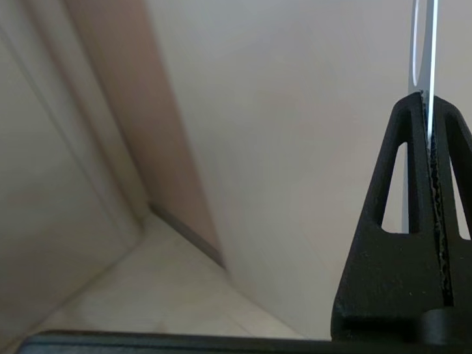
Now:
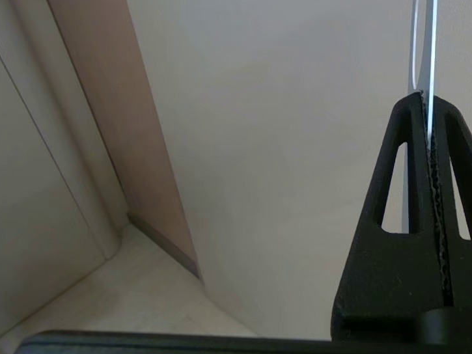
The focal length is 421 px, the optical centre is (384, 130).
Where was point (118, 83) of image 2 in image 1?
[135, 73]
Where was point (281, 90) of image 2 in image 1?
[313, 81]
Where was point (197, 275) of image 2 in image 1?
[221, 264]
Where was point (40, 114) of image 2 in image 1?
[57, 106]
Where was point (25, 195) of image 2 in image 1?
[47, 188]
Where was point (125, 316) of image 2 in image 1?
[152, 305]
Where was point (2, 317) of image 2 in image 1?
[33, 308]
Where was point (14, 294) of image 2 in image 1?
[43, 285]
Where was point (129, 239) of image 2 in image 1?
[152, 229]
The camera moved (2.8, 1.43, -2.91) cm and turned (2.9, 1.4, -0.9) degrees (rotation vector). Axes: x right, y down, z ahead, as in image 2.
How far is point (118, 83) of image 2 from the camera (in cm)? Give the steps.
Match in image 1: (135, 73)
Lens distortion: small
Without the rotation = (135, 73) rotated by (-2.9, -1.4, 0.9) degrees = (123, 90)
Parallax in y = 90 - 83 = 7 px, too small to triangulate
Depth by eye ≈ 69.7 cm
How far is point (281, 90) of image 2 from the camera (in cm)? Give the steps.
Match in image 1: (313, 81)
Lens distortion: small
Without the rotation = (313, 81) rotated by (-2.9, -1.4, 0.9) degrees = (303, 101)
Parallax in x = 303 - 281 = 22 px
Pixels from centre = 303 - 384 = -81 px
Depth = (focal length * move right - pixels from centre * move ahead) / parallax = (421 * 2.8 - (-81) * (-2.91)) / 22 = (1178.8 - 235.71) / 22 = 943.09 / 22 = 42.9 cm
